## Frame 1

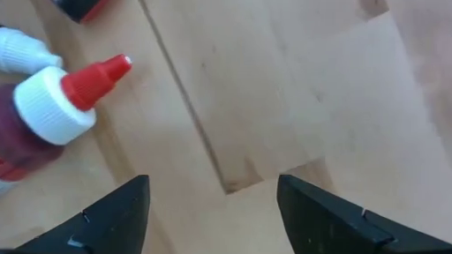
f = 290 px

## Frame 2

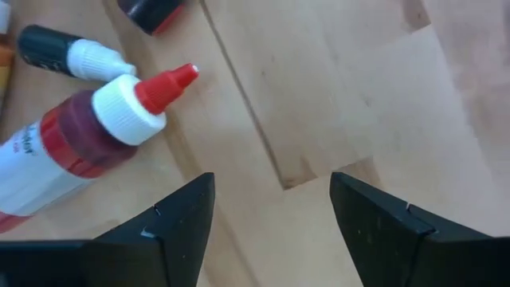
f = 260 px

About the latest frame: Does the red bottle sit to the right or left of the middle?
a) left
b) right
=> a
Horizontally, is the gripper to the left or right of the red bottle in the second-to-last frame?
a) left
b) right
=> b
